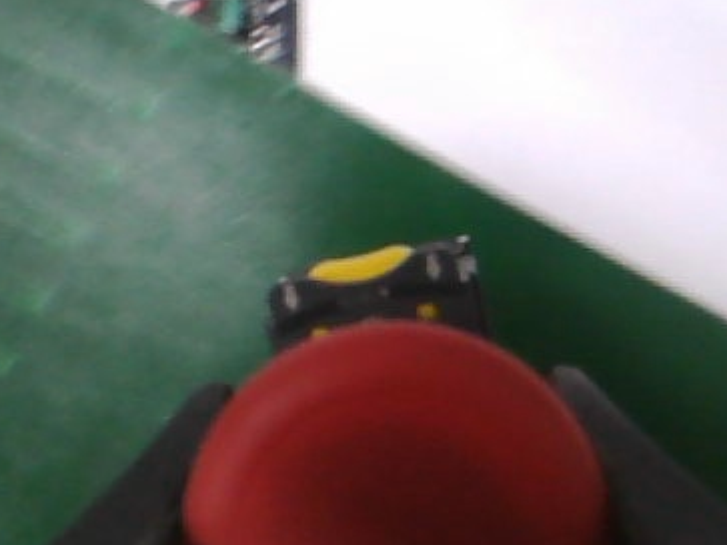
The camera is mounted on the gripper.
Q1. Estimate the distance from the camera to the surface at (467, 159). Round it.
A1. 11 inches.

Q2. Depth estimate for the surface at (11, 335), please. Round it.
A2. 8 inches.

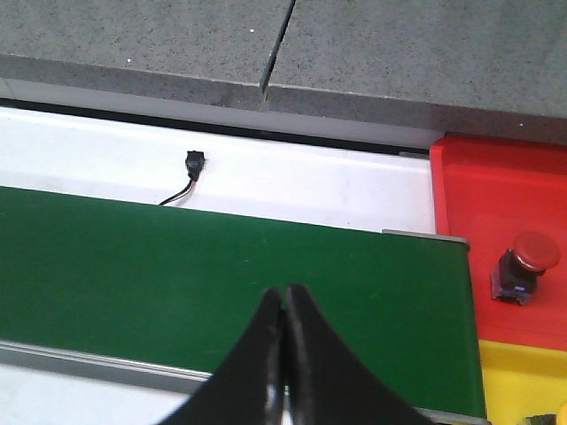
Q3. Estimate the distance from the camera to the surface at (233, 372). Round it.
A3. 3 inches.

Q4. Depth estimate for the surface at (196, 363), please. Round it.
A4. 13 inches.

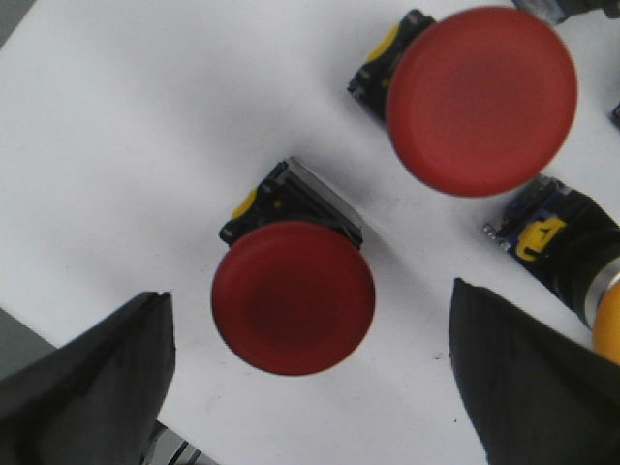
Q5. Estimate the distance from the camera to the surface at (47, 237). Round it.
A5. 7 inches.

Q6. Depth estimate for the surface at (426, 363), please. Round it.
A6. 8 inches.

